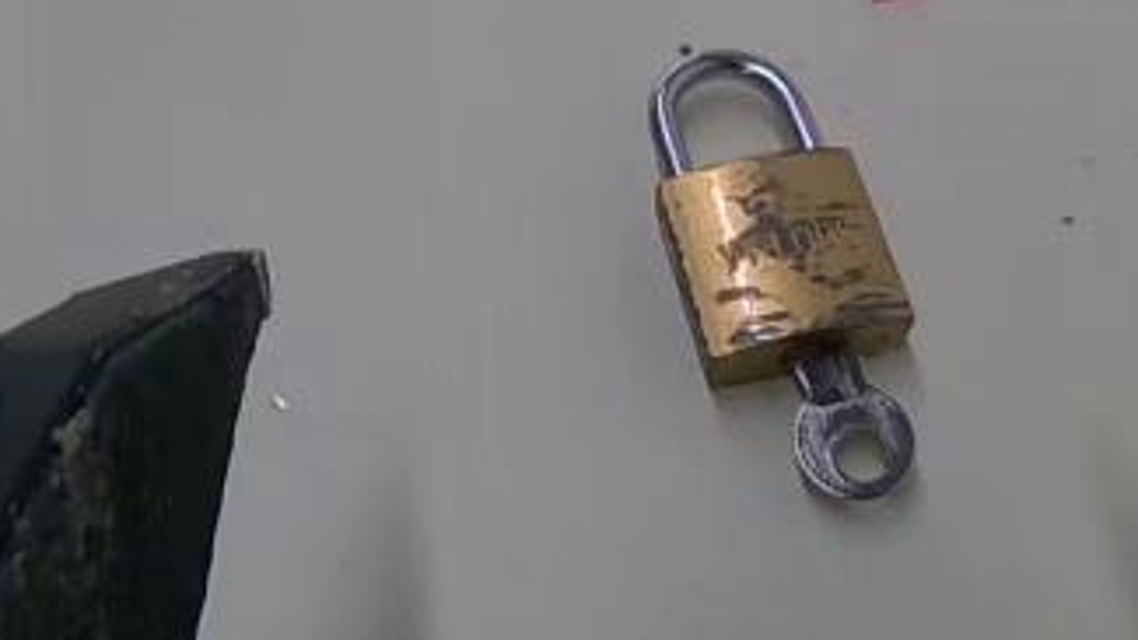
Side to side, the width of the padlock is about 24mm.
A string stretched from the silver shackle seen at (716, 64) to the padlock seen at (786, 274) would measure 36mm.
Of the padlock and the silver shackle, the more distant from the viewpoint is the silver shackle.
